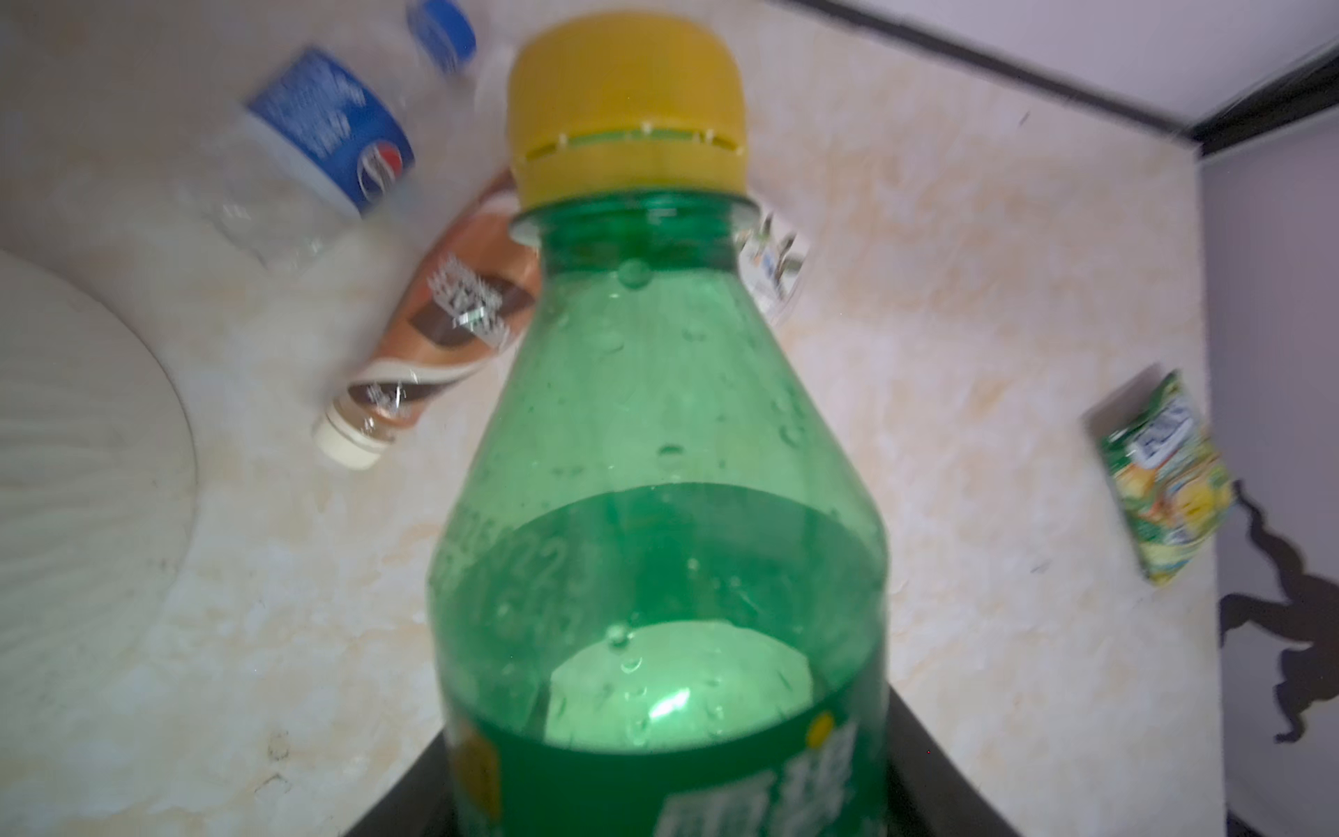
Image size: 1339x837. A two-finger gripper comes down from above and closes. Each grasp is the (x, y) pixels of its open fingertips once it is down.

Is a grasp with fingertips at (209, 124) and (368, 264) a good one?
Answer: Yes

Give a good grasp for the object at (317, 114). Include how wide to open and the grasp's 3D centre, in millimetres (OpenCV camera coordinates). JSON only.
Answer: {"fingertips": [[238, 103], [404, 227]], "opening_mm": 85, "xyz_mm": [-174, -106, 230]}

